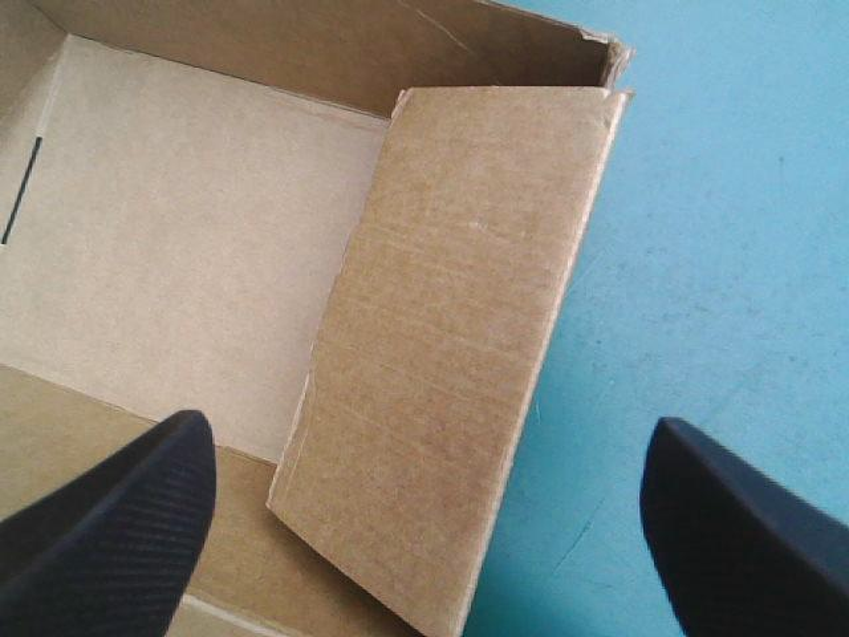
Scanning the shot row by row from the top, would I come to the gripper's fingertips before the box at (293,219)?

No.

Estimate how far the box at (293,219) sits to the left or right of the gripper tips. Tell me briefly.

Around 6.6 cm to the left.

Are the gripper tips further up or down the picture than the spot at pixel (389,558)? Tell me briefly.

The gripper tips are further up in the picture.

